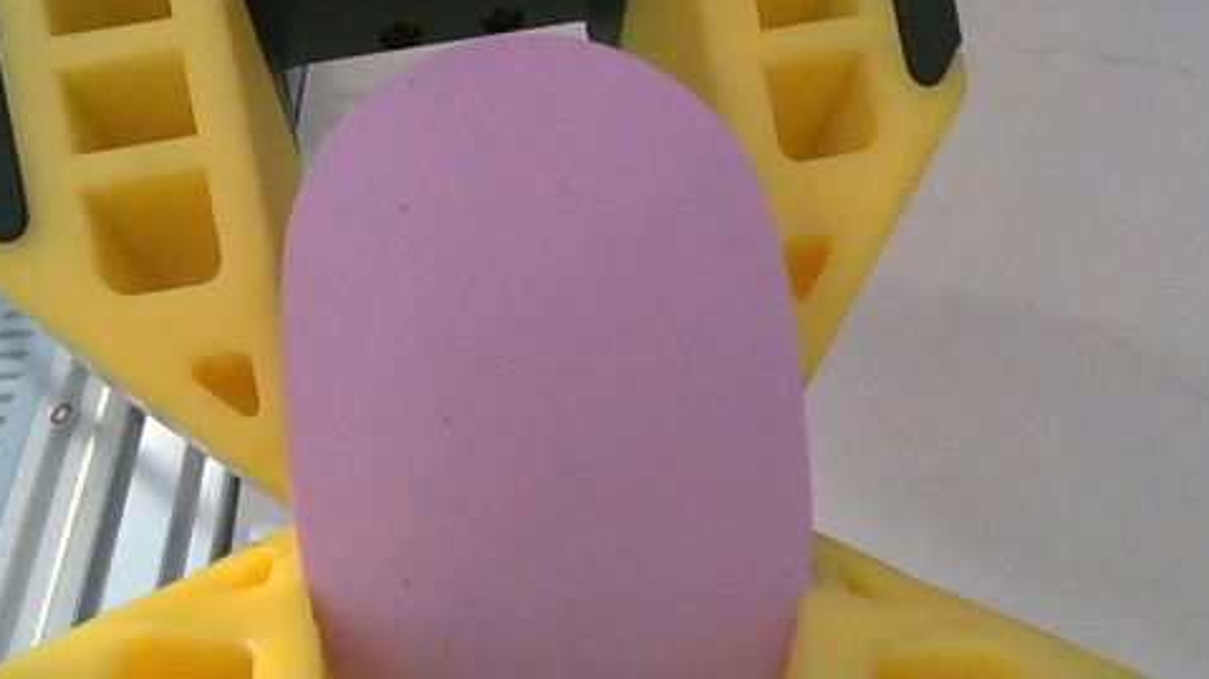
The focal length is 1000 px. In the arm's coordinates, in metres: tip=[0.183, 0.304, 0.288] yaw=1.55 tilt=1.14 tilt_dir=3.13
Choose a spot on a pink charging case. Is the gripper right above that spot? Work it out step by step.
Pink charging case: at (546, 387)
Going straight down, the gripper lands at: (564, 589)
Gap right in the picture: about -0.001 m
Gap up in the picture: about 0.005 m
Picture right, in the arm's axes = (cos(yaw), sin(yaw)) = (cos(1.55), sin(1.55)) = (0.021, 1.000)
Picture up, in the arm's axes = (-sin(yaw), cos(yaw)) = (-1.000, 0.021)
Move = gap right * picture right + gap up * picture up = -0.001 * (0.021, 1.000) + 0.005 * (-1.000, 0.021) = (-0.005, -0.001) m
Target = tip + move = (0.183, 0.304) + (-0.005, -0.001) = (0.178, 0.303) m
Length of the move = sqrt((-0.005)^2 + (-0.001)^2) = 0.005 m
Lined up (within 0.02 m)? 0.005 < 0.02, so yes
